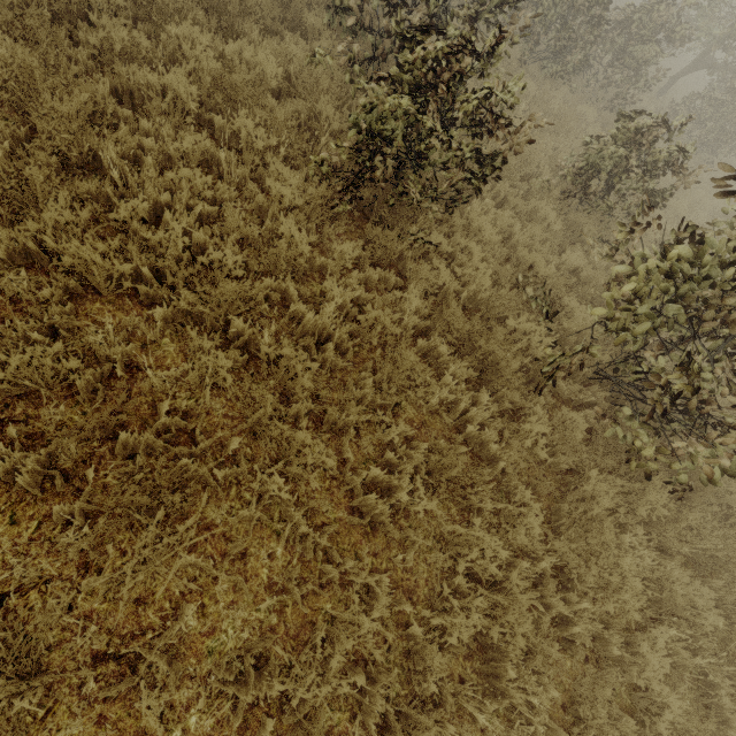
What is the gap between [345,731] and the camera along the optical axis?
2682 millimetres

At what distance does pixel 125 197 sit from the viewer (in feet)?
12.4

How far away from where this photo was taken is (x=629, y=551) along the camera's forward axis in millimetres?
4242

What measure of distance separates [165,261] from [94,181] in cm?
143

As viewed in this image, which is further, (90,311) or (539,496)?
(539,496)

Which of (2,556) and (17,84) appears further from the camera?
(17,84)

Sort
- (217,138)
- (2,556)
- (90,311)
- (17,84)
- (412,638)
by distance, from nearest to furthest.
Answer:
(2,556) < (412,638) < (90,311) < (17,84) < (217,138)

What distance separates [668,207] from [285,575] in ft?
43.5

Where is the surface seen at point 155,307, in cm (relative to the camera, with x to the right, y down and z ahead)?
(-203, -58, 352)

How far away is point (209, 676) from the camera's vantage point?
2.52 m

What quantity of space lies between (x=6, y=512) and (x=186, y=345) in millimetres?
1709

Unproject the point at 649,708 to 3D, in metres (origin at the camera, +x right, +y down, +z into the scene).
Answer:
(2.78, 3.37, 3.64)

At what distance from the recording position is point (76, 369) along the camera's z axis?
2.95 metres

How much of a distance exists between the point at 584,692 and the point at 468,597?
57.7 inches

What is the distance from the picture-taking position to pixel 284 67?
581 centimetres

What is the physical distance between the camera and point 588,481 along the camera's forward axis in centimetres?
454

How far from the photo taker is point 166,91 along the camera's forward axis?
461 centimetres

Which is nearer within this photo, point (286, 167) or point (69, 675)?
point (69, 675)

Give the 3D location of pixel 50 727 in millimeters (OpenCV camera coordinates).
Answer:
(-1856, 2098, 2148)

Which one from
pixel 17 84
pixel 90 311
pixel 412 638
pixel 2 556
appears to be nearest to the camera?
pixel 2 556

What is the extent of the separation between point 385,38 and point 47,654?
8.56 metres

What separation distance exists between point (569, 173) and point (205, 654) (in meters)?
8.49

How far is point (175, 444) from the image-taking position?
3066 millimetres
